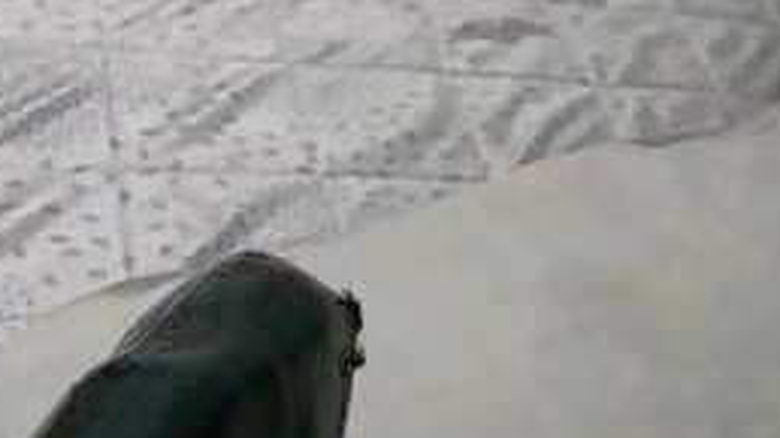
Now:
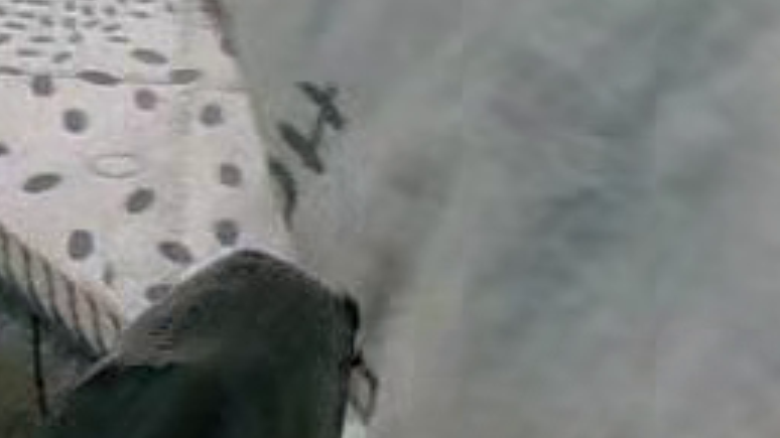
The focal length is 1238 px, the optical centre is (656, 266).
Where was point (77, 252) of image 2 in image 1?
out of view
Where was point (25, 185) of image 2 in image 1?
out of view
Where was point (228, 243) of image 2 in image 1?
out of view
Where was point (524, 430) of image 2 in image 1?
out of view
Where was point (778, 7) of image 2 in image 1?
out of view
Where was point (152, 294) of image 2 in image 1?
out of view
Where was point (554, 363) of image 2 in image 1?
out of view
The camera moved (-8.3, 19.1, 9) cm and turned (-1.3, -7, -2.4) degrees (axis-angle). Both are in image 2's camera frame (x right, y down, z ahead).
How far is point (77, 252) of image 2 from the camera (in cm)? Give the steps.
Match in image 1: out of view, so can't triangulate
Depth ≈ 26.7 cm
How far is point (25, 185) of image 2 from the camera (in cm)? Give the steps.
Match in image 1: out of view, so can't triangulate
Depth ≈ 27.5 cm
